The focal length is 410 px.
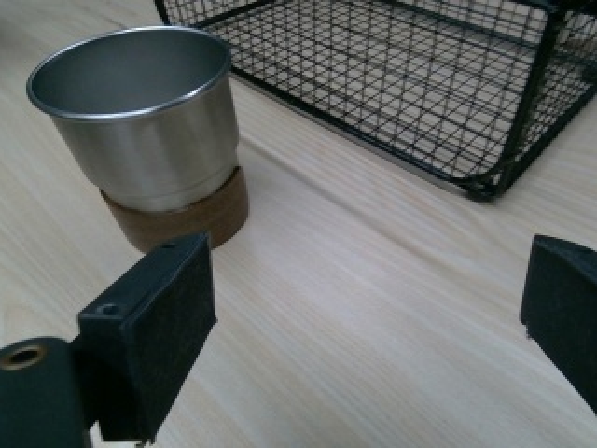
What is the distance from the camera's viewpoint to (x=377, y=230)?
0.21m

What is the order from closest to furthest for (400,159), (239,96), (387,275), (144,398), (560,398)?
(144,398) < (560,398) < (387,275) < (400,159) < (239,96)

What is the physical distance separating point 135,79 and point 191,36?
3.7cm

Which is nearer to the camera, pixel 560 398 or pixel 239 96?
pixel 560 398

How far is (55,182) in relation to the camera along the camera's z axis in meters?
0.25

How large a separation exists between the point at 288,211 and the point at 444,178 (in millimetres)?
90

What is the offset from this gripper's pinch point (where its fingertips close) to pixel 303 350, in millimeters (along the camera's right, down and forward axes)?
(-15, 46, 58)

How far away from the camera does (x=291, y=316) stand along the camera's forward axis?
18.1 centimetres

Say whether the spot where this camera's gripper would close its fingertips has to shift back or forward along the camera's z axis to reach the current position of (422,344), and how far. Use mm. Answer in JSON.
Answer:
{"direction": "forward", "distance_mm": 56}

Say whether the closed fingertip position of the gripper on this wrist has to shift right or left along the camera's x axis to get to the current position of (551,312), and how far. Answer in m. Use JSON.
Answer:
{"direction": "right", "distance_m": 0.036}

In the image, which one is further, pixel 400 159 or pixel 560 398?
pixel 400 159

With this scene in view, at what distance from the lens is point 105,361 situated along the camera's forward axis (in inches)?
2.51

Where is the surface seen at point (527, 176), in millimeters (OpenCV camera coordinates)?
(137, -29, 233)

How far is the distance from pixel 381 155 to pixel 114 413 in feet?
0.70

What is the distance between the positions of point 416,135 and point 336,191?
72 mm

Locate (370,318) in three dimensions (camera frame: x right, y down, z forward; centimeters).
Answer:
(3.2, 4.2, 17.7)

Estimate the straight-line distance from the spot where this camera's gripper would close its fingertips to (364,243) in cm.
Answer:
9.6

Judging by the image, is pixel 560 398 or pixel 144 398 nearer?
pixel 144 398

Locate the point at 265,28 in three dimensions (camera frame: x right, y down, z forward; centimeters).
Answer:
(-3.0, -18.6, 38.8)

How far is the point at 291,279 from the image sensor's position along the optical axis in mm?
194

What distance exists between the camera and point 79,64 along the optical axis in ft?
0.62

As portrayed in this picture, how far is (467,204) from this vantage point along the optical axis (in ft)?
0.72

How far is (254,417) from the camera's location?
0.15 metres

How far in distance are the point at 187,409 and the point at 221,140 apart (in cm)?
10.8

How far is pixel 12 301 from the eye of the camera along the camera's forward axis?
0.644ft

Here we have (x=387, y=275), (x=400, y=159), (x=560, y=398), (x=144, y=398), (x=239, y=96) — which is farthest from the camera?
(x=239, y=96)
